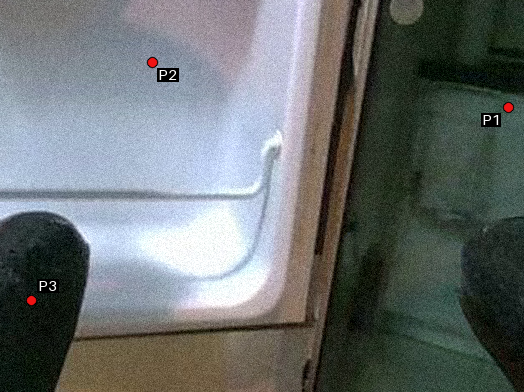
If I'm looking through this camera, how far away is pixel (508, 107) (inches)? 39.8
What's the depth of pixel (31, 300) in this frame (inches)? 3.1
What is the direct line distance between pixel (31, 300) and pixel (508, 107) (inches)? 40.1
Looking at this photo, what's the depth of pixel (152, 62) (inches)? 11.3
